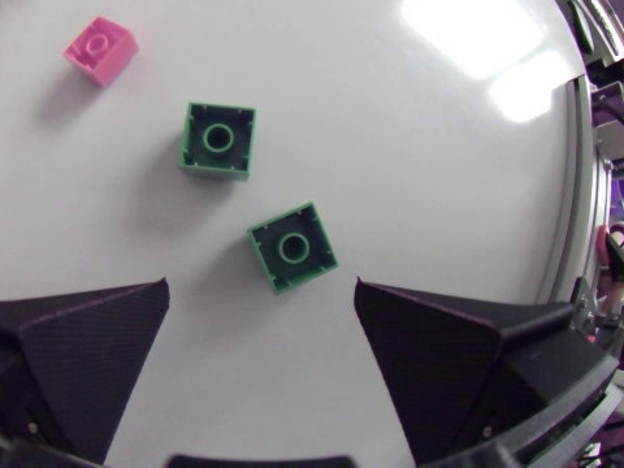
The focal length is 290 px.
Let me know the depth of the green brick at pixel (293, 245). The camera is 13.4cm from the green brick at pixel (293, 245).
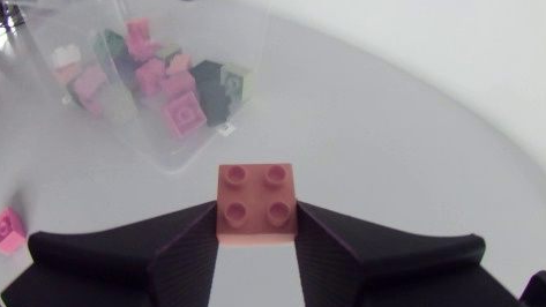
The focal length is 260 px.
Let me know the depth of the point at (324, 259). The camera is 7.0cm from the point at (324, 259).
